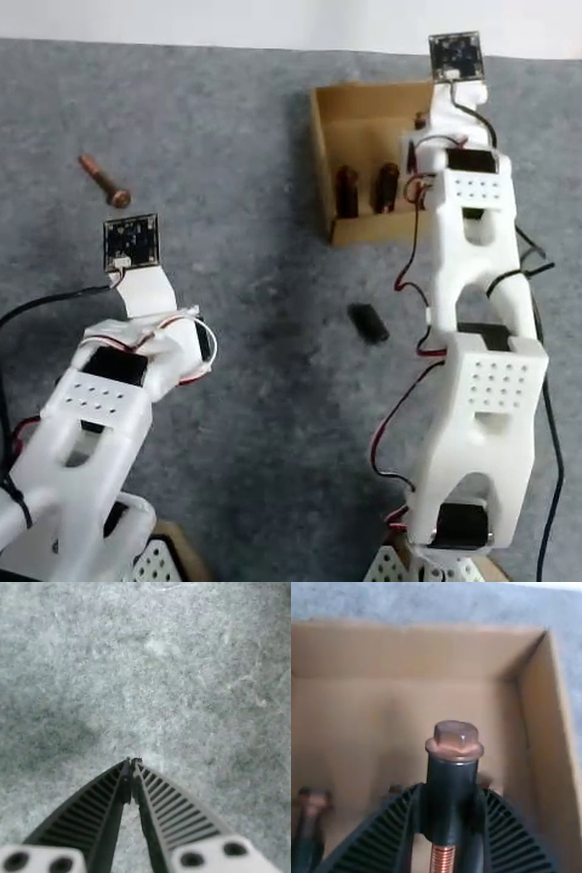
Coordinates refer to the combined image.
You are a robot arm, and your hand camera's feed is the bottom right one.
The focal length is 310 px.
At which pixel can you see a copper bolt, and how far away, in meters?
(455, 740), 0.108 meters

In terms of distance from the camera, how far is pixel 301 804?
6.32 inches

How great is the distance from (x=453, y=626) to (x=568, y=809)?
0.10m

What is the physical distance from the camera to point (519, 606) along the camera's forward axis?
0.23 meters

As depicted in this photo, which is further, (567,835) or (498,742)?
(498,742)

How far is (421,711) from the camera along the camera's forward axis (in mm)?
196

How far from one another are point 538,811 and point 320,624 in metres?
0.15

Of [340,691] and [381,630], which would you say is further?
[340,691]

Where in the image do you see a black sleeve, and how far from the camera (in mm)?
(448, 786), 111 mm

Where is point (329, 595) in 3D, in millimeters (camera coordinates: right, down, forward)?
(-74, -92, 230)

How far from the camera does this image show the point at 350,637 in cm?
16.7

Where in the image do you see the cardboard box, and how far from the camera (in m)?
(403, 649), 0.176 m

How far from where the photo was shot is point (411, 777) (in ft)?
0.59

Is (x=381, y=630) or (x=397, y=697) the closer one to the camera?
(x=381, y=630)

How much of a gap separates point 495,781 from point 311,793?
97 millimetres

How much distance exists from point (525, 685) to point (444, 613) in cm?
8.1

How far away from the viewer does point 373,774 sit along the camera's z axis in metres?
0.18

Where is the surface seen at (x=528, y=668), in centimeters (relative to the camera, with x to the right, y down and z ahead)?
(5.5, -3.5, 18.6)

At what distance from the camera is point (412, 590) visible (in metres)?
0.23

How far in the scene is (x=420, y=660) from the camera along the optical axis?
7.32 inches
